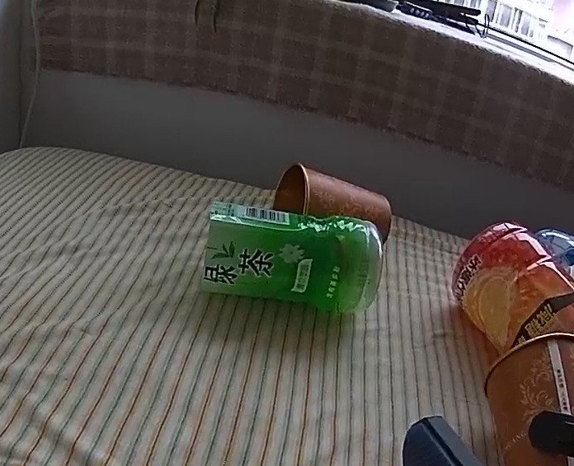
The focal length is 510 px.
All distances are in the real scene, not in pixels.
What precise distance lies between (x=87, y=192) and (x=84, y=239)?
83 mm

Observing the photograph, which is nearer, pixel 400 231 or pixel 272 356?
pixel 272 356

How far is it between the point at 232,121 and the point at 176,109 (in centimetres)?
6.7

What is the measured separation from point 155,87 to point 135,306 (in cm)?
34.4

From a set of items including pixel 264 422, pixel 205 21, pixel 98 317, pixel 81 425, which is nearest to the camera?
pixel 81 425

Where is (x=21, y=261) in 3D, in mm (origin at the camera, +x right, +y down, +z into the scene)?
(-187, 18, 323)

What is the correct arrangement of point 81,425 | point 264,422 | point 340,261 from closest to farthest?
point 81,425
point 264,422
point 340,261

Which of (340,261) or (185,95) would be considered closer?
(340,261)

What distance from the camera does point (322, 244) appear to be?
0.327 metres

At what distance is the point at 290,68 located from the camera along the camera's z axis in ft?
1.830

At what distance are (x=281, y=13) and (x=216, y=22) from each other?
0.241 feet

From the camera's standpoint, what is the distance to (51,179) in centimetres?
43.5

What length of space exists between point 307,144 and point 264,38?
13.4 centimetres

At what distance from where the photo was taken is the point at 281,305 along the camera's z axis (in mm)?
355

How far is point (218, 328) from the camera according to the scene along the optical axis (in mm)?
318

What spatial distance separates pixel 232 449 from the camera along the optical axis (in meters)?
0.241

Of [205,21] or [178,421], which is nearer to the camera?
[178,421]

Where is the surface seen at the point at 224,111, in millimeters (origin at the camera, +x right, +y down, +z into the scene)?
(-70, -143, 583)

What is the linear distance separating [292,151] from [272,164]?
0.029 meters

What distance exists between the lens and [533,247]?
1.143ft

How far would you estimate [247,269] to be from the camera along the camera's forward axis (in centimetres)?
32.4

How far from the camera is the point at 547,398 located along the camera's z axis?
0.232m

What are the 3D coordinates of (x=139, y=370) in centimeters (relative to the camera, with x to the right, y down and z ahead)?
(-8.1, 7.7, 26.8)
